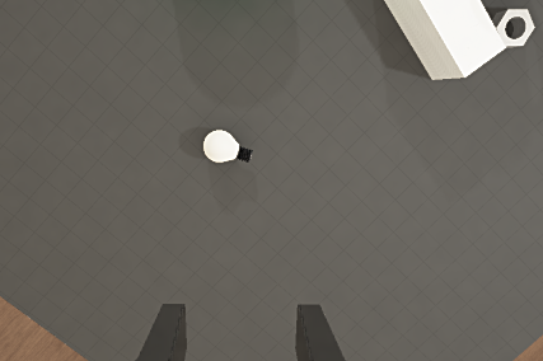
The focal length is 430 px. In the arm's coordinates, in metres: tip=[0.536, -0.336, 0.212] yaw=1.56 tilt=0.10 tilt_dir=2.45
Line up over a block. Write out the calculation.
Block: at (438, 6)
Going straight down, the gripper lands at: (223, 170)
Offset right in the image ≈ 0.177 m
Offset up in the image ≈ 0.144 m
Image right, in the arm's axes = (cos(yaw), sin(yaw)) = (cos(1.56), sin(1.56)) = (0.011, 1.000)
Image up, in the arm's axes = (-sin(yaw), cos(yaw)) = (-1.000, 0.011)
Move = offset right * image right + offset up * image up = 0.177 * (0.011, 1.000) + 0.144 * (-1.000, 0.011) = (-0.142, 0.179) m
New position = tip + move = (0.536, -0.336) + (-0.142, 0.179) = (0.394, -0.157) m
Distance to move = sqrt((-0.142)^2 + 0.179^2) = 0.228 m
Lined up before the move (within 0.02 m)? 0.228 >= 0.02, so no
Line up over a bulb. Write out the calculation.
Bulb: at (224, 148)
Going straight down, the gripper lands at: (223, 170)
Offset right in the image ≈ 0.001 m
Offset up in the image ≈ 0.026 m
Image right, in the arm's axes = (cos(yaw), sin(yaw)) = (cos(1.56), sin(1.56)) = (0.011, 1.000)
Image up, in the arm's axes = (-sin(yaw), cos(yaw)) = (-1.000, 0.011)
Move = offset right * image right + offset up * image up = 0.001 * (0.011, 1.000) + 0.026 * (-1.000, 0.011) = (-0.026, 0.001) m
New position = tip + move = (0.536, -0.336) + (-0.026, 0.001) = (0.510, -0.335) m
Distance to move = sqrt((-0.026)^2 + 0.001^2) = 0.026 m
Lined up before the move (within 0.02 m)? 0.026 >= 0.02, so no
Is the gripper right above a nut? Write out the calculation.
Nut: at (519, 26)
Going straight down, the gripper lands at: (223, 170)
Offset right in the image ≈ 0.284 m
Offset up in the image ≈ 0.137 m
Image right, in the arm's axes = (cos(yaw), sin(yaw)) = (cos(1.56), sin(1.56)) = (0.011, 1.000)
Image up, in the arm's axes = (-sin(yaw), cos(yaw)) = (-1.000, 0.011)
Move = offset right * image right + offset up * image up = 0.284 * (0.011, 1.000) + 0.137 * (-1.000, 0.011) = (-0.134, 0.286) m
New position = tip + move = (0.536, -0.336) + (-0.134, 0.286) = (0.402, -0.050) m
Distance to move = sqrt((-0.134)^2 + 0.286^2) = 0.316 m
Lined up (within 0.02 m)? 0.316 >= 0.02, so no
